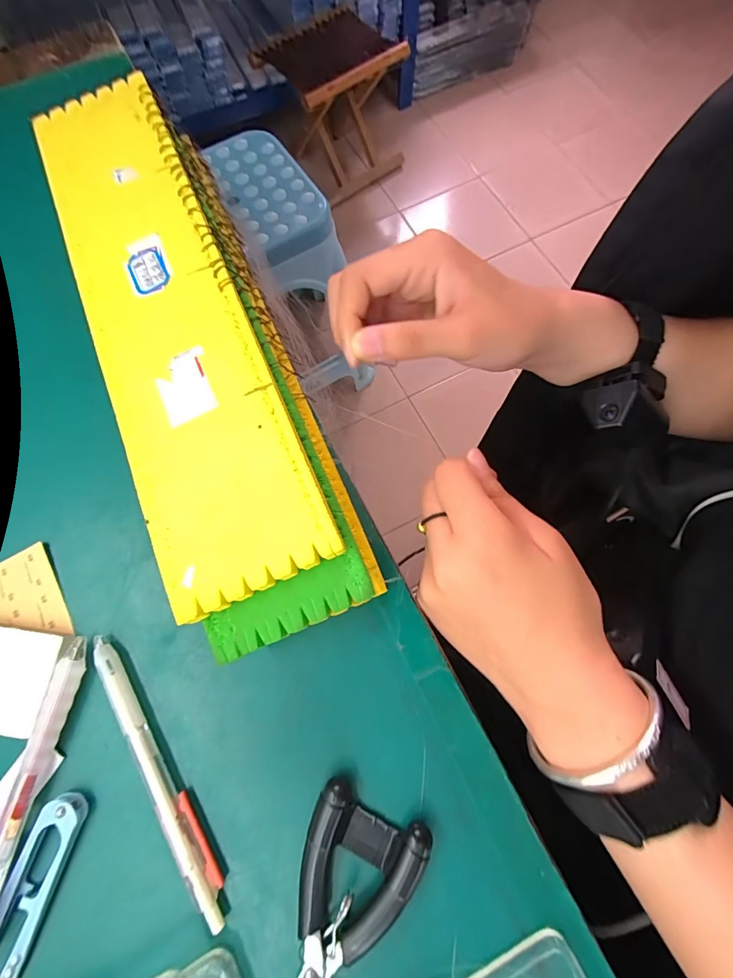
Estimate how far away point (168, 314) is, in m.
0.213
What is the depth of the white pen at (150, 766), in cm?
19.6
